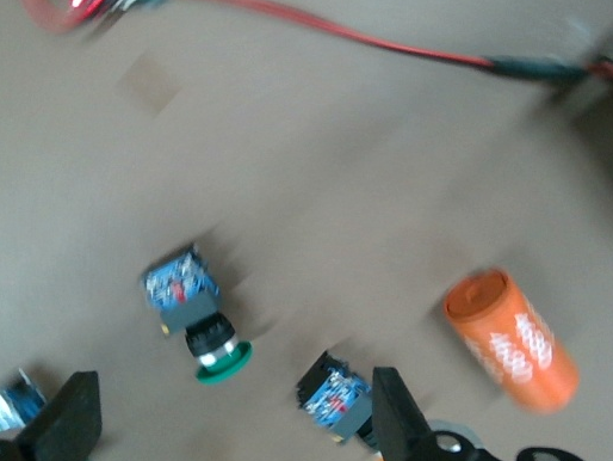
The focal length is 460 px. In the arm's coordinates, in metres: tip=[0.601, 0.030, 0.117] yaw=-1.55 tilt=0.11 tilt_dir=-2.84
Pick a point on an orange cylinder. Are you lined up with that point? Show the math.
Orange cylinder: at (496, 321)
Spot straight below the gripper: (245, 262)
Offset right in the picture ≈ 0.144 m
Offset up in the picture ≈ -0.028 m
Picture right, in the arm's axes = (cos(yaw), sin(yaw)) = (cos(-1.55), sin(-1.55)) = (0.021, -1.000)
Picture up, in the arm's axes = (-sin(yaw), cos(yaw)) = (1.000, 0.021)
Move = offset right × picture right + offset up × picture up = 0.144 × (0.021, -1.000) + (-0.028) × (1.000, 0.021) = (-0.025, -0.145) m
Goal = tip + move = (0.601, 0.030) + (-0.025, -0.145) = (0.576, -0.115) m
Distance to move = √((-0.025)² + (-0.145)²) = 0.147 m
Lined up (within 0.02 m)? 0.147 ≥ 0.02, so no
